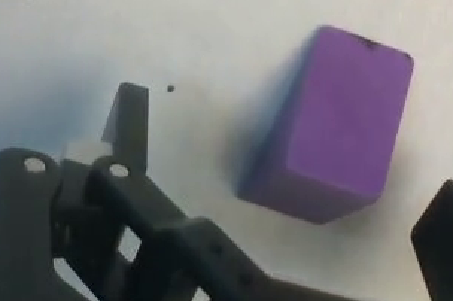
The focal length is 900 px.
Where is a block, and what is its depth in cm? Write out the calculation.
Pixel: (321, 166)
Edge pixels: (301, 217), (364, 39)
Span in pixels = sqrt((364 - 301)^2 + (217 - 39)^2) = 189 px
True span: about 5.5 cm
Distance from the camera = focal length * true span / span in pixels = 900 * 5.5 / 189 = 26.2 cm
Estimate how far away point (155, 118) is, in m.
0.266
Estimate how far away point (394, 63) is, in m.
0.247
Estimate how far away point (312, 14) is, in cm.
24.6
